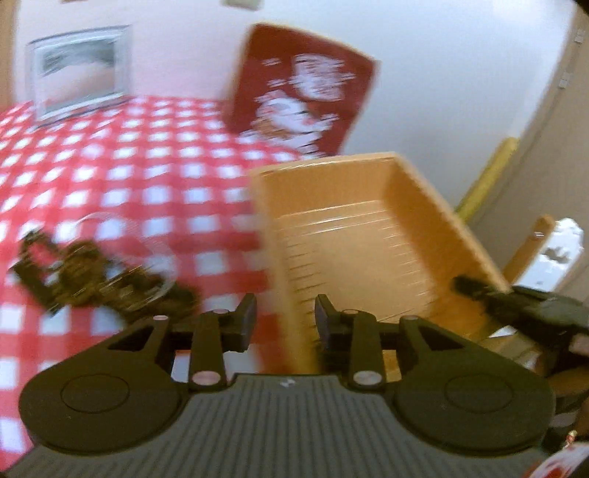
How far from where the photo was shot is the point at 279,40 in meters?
0.373

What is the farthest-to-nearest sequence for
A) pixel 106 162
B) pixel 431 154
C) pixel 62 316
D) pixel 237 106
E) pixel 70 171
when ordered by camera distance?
pixel 431 154 > pixel 237 106 > pixel 106 162 > pixel 70 171 > pixel 62 316

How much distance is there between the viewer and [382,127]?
0.819 m

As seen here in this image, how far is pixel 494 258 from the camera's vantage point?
1196 mm

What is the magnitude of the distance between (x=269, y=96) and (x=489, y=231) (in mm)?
1429

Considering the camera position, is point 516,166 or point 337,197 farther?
point 516,166

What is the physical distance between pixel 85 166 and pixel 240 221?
24.7 cm

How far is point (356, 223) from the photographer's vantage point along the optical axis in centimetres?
35.8

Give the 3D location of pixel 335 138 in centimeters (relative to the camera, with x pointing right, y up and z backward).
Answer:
(9.1, 17.8, -48.7)

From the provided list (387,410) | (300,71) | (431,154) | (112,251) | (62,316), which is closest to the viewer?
(387,410)

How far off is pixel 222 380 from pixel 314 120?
479 mm

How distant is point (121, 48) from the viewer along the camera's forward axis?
0.382 m

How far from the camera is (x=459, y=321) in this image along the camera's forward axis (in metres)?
0.242

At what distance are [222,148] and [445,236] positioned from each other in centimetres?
36.5

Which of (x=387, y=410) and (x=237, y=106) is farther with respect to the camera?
(x=237, y=106)

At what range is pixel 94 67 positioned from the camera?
1.169ft

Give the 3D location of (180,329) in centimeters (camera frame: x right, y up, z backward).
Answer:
(-3.8, -3.5, -8.8)

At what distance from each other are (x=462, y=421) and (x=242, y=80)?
506mm

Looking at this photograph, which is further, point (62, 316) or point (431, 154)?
point (431, 154)

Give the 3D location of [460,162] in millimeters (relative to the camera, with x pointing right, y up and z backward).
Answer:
(828, 335, -1088)

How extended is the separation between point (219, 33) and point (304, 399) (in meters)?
0.656

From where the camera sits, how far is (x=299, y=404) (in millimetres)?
51

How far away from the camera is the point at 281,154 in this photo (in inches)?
19.00
